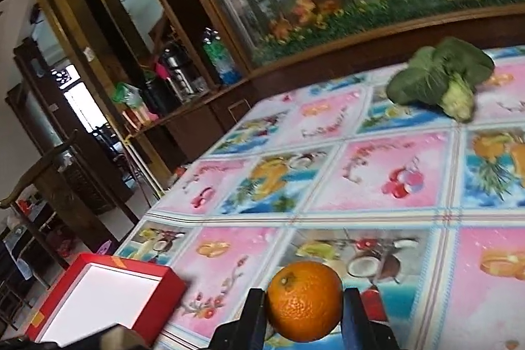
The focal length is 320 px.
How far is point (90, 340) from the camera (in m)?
0.13
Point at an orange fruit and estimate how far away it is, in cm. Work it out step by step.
Position in the image: (305, 292)
Endpoints: (304, 261), (304, 342)
Span in the image = 342 − 261 = 81 px
Physical span ≈ 3.0 cm
Distance from the camera = focal length × physical span ÷ span in the image = 320 × 3.0 ÷ 81 = 11.9 cm
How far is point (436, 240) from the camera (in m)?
0.21
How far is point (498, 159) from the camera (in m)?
0.24
